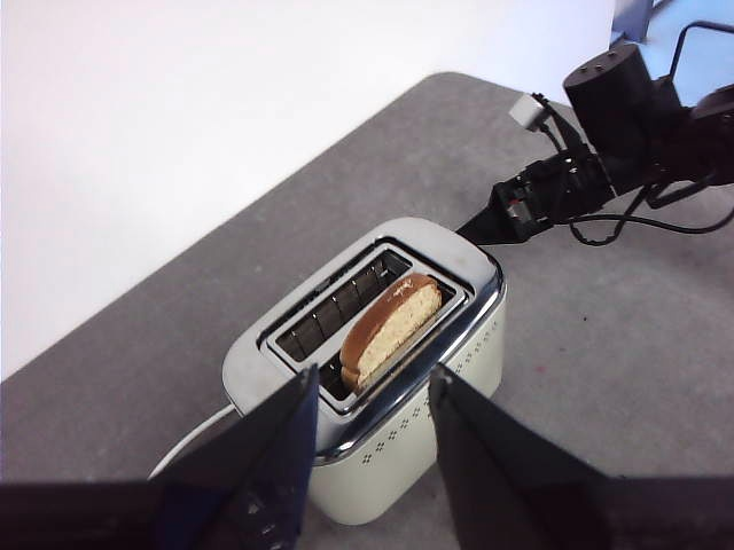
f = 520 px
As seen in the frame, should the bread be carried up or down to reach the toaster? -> down
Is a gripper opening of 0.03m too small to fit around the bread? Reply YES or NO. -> YES
